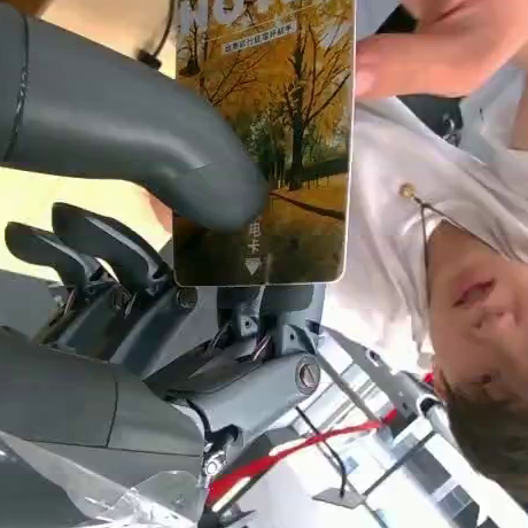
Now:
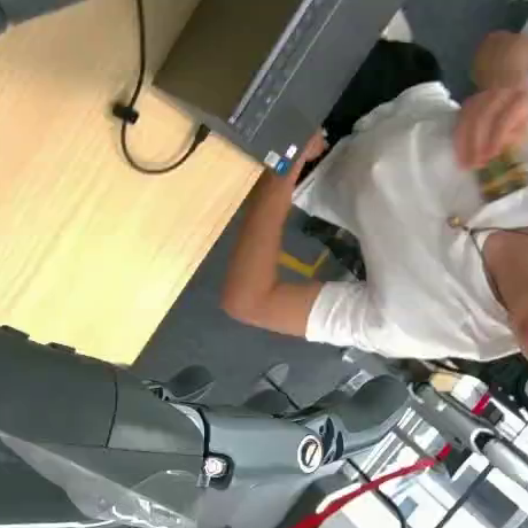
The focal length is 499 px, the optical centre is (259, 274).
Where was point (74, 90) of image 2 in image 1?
[105, 34]
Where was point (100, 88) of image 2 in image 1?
[128, 36]
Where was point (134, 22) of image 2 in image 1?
out of view
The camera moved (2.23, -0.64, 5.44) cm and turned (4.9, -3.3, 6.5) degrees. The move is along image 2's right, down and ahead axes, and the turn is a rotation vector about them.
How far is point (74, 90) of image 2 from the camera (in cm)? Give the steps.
Match in image 1: (105, 34)
Lens distortion: small
Without the rotation = (105, 34) rotated by (-4.9, 3.3, -6.5) degrees = (118, 104)
Shift in x = 118 - 74 = 44 px
Pixels from centre = 118 - 259 = -141 px
Depth = (focal length × move right - pixels from centre × move ahead) / shift = (499 × 2.23 - (-141) × 5.44) / 44 = (1112.77 - (-767.04)) / 44 = 1879.81 / 44 = 42.7 cm
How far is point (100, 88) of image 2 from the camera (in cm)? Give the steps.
Match in image 1: (128, 36)
Lens distortion: small
Without the rotation = (128, 36) rotated by (-4.9, 3.3, -6.5) degrees = (140, 103)
Shift in x = 140 - 100 = 40 px
Pixels from centre = 140 - 259 = -119 px
Depth = (focal length × move right - pixels from centre × move ahead) / shift = (499 × 2.23 - (-119) × 5.44) / 40 = (1112.77 - (-647.36)) / 40 = 1760.13 / 40 = 44.0 cm
